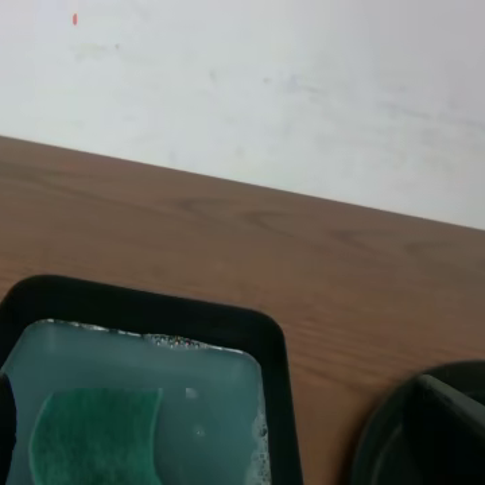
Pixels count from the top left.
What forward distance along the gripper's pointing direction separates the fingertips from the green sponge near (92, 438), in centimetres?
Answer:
Something like 8.6 centimetres.
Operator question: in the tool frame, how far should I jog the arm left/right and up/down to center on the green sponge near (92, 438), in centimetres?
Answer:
You'd move 6.1 centimetres left and 11.7 centimetres down.
